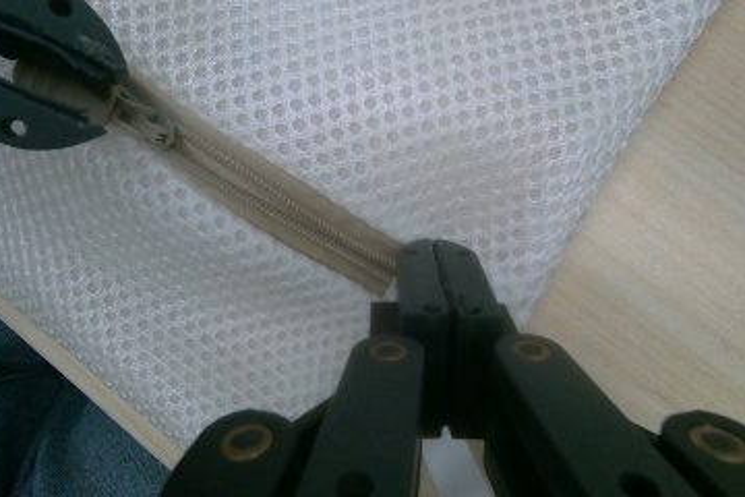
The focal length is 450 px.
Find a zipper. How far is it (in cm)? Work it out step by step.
Location: (280, 203)
Opposite edges: (199, 182), (226, 136)
Apparent size = √((226 − 199)² + (182 − 136)²) = 53 px
Physical size ≈ 1.4 cm
Depth = focal length × physical size ÷ apparent size = 450 × 1.4 ÷ 53 = 11.9 cm
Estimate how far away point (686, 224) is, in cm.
11.0
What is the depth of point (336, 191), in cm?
11.2
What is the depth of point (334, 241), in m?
0.112
